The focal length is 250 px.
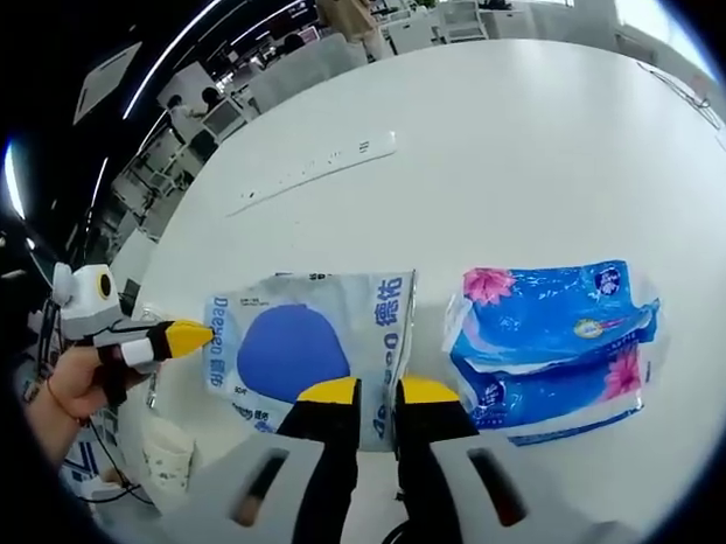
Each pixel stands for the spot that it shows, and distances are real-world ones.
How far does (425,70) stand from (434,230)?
448 millimetres

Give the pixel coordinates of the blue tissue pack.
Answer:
(552,339)

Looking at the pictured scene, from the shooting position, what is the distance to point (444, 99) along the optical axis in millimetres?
286

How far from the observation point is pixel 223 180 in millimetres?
496

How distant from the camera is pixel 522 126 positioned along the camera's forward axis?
201mm

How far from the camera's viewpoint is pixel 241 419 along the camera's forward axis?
17.4 centimetres

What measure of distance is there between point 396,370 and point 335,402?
36mm

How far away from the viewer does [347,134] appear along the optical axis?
0.329m

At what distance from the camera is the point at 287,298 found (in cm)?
18.5

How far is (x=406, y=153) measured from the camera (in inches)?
9.80

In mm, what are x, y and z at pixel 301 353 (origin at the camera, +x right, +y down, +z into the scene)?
(-42, 55, 157)

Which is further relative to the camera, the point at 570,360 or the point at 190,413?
the point at 190,413

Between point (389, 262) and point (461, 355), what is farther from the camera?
point (389, 262)

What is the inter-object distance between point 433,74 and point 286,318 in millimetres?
502

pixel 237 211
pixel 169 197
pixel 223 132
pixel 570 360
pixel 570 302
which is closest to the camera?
pixel 570 360

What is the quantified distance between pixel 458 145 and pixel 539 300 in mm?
184

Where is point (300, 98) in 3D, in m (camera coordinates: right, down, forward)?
(-0.203, -0.543, 0.617)

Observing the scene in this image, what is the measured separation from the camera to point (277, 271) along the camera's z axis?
0.790 feet
